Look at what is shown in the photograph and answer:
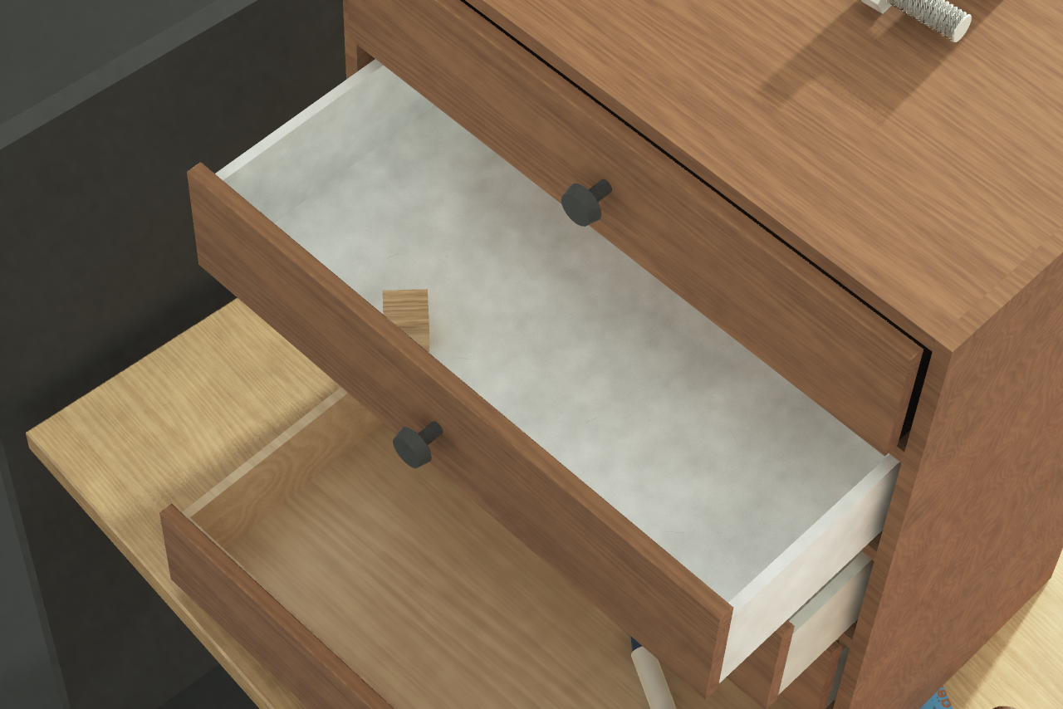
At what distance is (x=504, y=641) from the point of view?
195.6cm

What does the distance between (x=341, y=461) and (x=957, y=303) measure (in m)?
0.74

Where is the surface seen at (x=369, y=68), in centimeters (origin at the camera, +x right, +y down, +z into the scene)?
(-11.1, -19.6, 172.1)

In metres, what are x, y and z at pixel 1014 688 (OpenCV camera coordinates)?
(0.378, 0.262, 1.965)

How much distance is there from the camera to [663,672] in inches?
76.55

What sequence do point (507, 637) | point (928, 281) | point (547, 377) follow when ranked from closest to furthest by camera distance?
point (928, 281)
point (547, 377)
point (507, 637)

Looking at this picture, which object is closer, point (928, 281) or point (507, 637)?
point (928, 281)

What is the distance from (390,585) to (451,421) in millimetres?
440

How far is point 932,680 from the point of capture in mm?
1919

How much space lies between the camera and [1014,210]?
147.3 centimetres

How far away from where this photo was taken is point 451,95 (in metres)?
1.63

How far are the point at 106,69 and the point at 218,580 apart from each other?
0.40 metres

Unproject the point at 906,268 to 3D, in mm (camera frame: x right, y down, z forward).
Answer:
(216, -50, 1446)

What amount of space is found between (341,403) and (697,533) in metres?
0.47

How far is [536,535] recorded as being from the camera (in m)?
1.58

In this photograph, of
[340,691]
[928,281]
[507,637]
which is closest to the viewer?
[928,281]

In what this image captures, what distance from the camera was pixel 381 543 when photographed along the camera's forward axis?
2004mm

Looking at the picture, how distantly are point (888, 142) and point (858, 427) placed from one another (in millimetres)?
172

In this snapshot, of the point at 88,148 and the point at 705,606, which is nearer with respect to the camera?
the point at 705,606

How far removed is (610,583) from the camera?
154.0 centimetres

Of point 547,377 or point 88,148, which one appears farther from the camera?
point 88,148

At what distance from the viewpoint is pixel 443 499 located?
2030 millimetres

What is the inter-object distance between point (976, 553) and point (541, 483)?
1.292 feet
